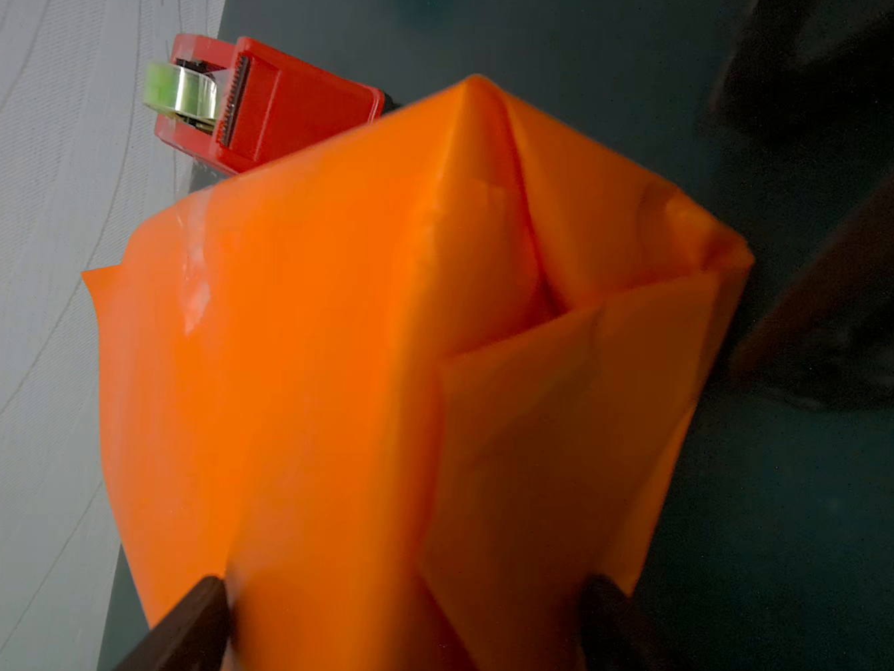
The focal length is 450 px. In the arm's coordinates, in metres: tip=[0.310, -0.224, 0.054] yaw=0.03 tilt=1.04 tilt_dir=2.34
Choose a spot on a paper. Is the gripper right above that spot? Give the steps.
Paper: pixel (325, 380)
Going straight down, the gripper lands at: (402, 613)
Error right in the picture ≈ 0.016 m (measured parallel to the ground, though from here the point appears left of the landing spot)
Error up in the picture ≈ 0.041 m
Picture right, in the arm's axes = (cos(yaw), sin(yaw)) = (cos(0.03), sin(0.03)) = (1.000, 0.030)
Picture up, in the arm's axes = (-sin(yaw), cos(yaw)) = (-0.030, 1.000)
Move = error right × picture right + error up × picture up = 0.016 × (1.000, 0.030) + 0.041 × (-0.030, 1.000) = (0.015, 0.041) m
New position = tip + move = (0.310, -0.224) + (0.015, 0.041) = (0.325, -0.183) m
Distance to move = √(0.015² + 0.041²) = 0.044 m
Lined up (within 0.02 m)? 0.044 ≥ 0.02, so no
